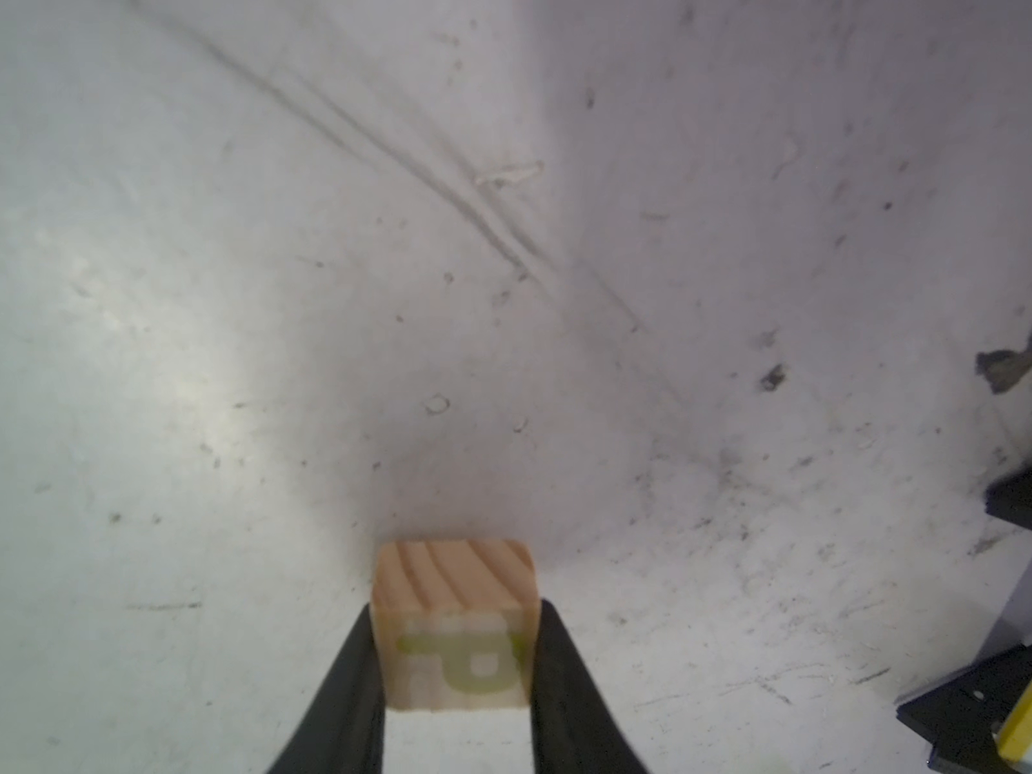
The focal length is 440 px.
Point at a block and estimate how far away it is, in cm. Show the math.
Pixel: (455, 598)
Edge pixels: (372, 626), (539, 623)
Size in pixels = √((539 − 372)² + (626 − 623)²) = 167 px
Physical size ≈ 2.9 cm
Depth = focal length × physical size ÷ size in pixels = 440 × 2.9 ÷ 167 = 7.6 cm
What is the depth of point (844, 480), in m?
0.115
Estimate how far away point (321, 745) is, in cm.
6.0
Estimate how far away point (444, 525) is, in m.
0.092
